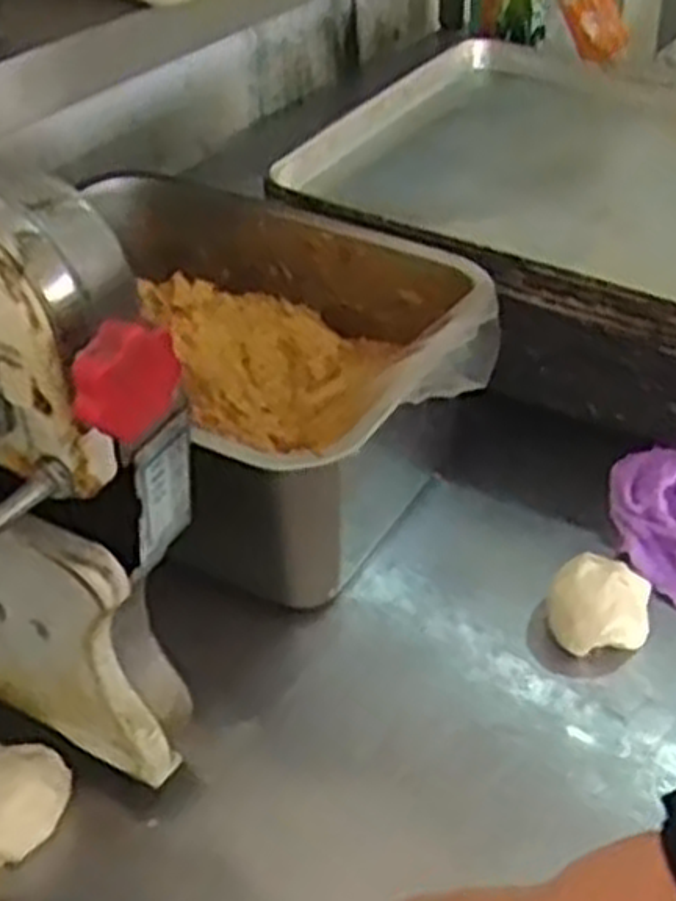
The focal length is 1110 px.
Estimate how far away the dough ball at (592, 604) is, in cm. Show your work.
Opposite edges: (545, 602), (650, 602)
Physical span ~ 6.8 cm
Span in pixels = 650 - 545 = 105 px
Depth = focal length * physical span / span in pixels = 1110 * 6.8 / 105 = 71.9 cm
